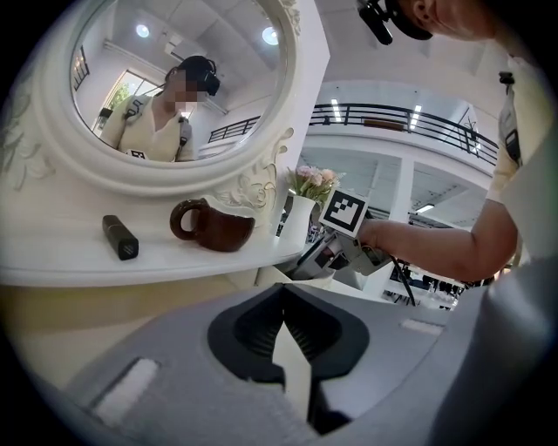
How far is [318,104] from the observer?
8.382 ft

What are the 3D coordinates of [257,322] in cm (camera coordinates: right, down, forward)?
(-1.4, 6.4, 6.9)

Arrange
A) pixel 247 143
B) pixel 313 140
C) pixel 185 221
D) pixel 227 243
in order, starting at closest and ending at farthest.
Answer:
pixel 185 221
pixel 227 243
pixel 247 143
pixel 313 140

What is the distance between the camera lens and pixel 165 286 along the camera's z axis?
0.533 feet

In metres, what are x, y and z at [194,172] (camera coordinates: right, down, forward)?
(-0.132, -0.073, 0.177)

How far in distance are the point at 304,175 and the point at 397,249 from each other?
0.307 m

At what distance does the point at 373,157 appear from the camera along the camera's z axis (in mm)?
1949

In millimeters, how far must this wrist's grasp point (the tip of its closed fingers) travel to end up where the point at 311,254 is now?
126

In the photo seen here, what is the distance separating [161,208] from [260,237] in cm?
23.1

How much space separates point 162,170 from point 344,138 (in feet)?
9.039

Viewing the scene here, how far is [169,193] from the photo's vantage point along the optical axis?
156mm

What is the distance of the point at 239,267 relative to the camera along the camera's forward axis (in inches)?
6.56

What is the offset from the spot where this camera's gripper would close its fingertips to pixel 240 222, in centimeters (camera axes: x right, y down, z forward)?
(-6.3, -5.0, 6.5)

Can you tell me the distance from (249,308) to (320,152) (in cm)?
306.0

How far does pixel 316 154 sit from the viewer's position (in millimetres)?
2812

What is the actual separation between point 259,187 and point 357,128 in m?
2.654

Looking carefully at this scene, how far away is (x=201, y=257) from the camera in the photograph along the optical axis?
0.476 ft

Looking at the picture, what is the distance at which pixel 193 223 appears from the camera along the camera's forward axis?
0.156 m

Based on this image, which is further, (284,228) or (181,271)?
(284,228)

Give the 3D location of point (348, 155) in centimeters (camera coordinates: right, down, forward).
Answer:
(133.7, -127.4, 228.3)

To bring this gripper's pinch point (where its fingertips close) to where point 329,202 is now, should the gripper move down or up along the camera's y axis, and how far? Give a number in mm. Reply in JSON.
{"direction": "up", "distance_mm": 81}

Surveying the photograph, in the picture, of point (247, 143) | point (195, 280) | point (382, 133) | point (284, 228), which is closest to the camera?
point (195, 280)

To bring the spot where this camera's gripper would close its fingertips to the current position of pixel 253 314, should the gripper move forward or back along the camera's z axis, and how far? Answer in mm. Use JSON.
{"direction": "back", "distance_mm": 43}

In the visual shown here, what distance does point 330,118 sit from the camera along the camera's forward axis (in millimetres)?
2454

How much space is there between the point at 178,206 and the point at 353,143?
2.698 metres

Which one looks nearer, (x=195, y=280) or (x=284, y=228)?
(x=195, y=280)

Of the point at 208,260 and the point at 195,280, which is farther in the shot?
the point at 195,280
